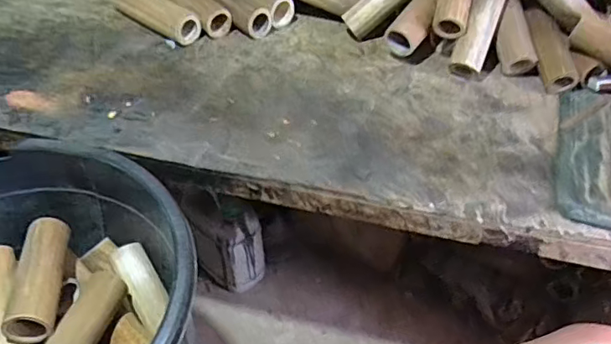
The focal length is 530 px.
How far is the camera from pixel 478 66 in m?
0.86

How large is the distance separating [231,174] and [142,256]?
212 millimetres

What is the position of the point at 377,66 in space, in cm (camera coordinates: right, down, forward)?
(12.4, -17.6, 91.4)

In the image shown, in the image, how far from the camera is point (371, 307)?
1166 mm

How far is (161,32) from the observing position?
0.95 metres

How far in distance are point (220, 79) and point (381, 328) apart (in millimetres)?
642

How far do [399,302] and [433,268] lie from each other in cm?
11.0

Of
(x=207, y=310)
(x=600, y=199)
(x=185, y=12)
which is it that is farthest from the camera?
(x=207, y=310)

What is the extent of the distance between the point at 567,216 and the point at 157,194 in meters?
0.52

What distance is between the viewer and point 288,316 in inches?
45.14

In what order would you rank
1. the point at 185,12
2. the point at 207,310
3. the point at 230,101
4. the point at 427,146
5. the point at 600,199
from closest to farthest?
the point at 600,199 < the point at 427,146 < the point at 230,101 < the point at 185,12 < the point at 207,310

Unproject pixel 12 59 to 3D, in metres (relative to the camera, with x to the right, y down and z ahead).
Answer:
(-0.481, -0.180, 0.905)

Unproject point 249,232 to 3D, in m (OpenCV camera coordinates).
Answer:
(-0.113, 0.125, 1.062)

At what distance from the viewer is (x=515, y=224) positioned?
646 millimetres

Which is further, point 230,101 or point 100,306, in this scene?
point 230,101

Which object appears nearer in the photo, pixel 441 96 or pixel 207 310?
pixel 441 96

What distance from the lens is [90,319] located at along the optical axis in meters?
0.67

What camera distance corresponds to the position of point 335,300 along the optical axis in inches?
46.34

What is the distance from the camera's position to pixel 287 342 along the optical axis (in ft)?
3.60

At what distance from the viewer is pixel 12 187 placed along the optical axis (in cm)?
77.3

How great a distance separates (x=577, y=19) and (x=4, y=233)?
968mm

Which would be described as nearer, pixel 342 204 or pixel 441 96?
pixel 342 204

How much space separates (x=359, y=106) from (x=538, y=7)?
347mm
